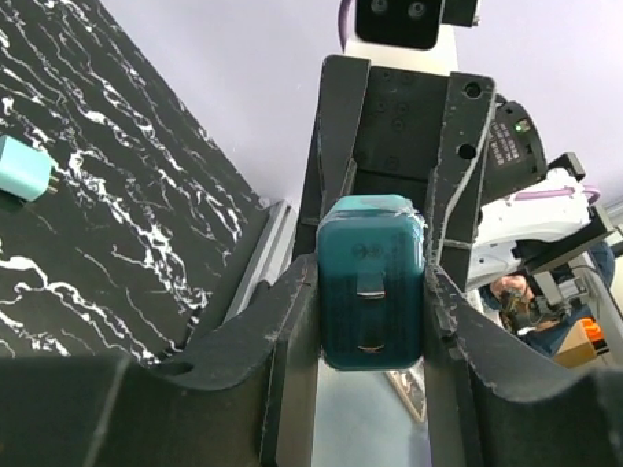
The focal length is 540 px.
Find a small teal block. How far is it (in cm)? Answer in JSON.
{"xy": [15, 168], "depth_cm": 44.6}
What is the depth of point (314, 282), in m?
0.125
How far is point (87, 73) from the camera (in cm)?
62.2
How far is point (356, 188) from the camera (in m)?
0.249
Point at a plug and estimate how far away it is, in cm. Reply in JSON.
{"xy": [371, 271], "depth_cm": 13.0}
